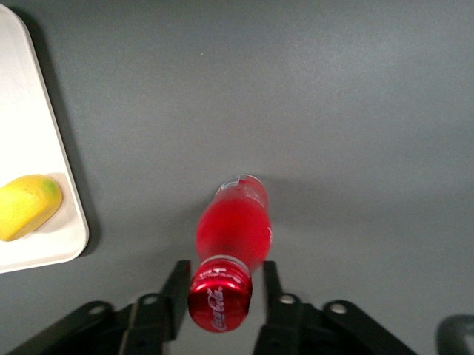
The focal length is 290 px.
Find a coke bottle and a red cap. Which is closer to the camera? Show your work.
Coke bottle: pixel (234, 228), depth ≈ 16.3 cm
Red cap: pixel (219, 296), depth ≈ 11.5 cm
Depths: 11.5 < 16.3
Closer to the camera: red cap
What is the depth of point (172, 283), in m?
0.124
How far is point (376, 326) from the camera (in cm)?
9.0
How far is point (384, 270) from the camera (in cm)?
30.0
